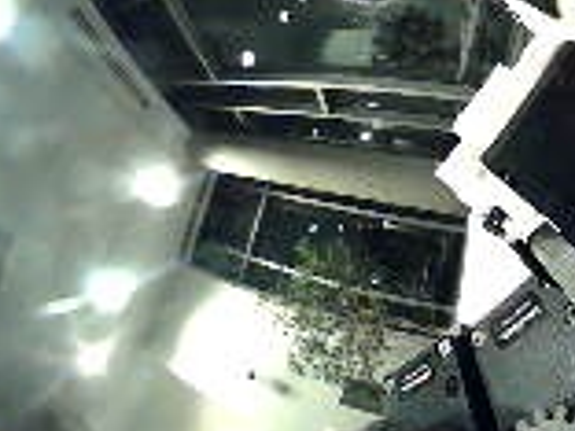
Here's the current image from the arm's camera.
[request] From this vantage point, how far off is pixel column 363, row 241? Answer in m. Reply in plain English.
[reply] Pixel column 363, row 241 appears at a camera distance of 4.03 m.
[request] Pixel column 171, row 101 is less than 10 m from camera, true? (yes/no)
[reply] Yes
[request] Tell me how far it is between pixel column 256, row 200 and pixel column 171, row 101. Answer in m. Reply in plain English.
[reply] From pixel column 256, row 200 to pixel column 171, row 101 it is 2.09 m.
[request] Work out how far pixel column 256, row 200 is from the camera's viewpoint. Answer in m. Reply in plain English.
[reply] Pixel column 256, row 200 lies at roughly 4.90 m from the camera.
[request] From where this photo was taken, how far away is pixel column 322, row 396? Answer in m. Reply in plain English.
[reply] In this image, the depth of pixel column 322, row 396 is roughly 3.06 m.
